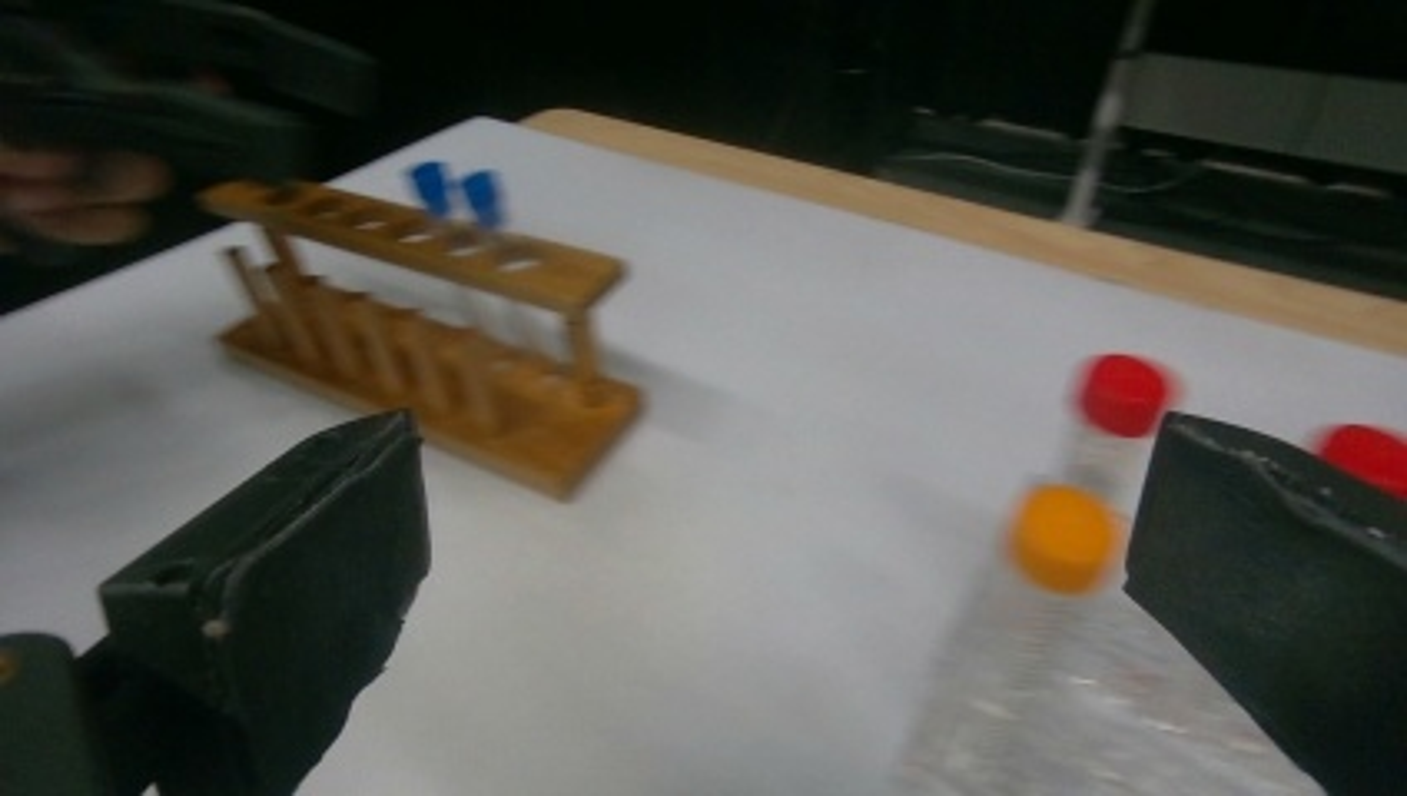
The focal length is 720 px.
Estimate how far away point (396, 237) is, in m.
0.334
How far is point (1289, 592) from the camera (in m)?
0.067
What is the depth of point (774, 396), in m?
0.362
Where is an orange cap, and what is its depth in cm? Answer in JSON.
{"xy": [1063, 535], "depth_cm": 14.3}
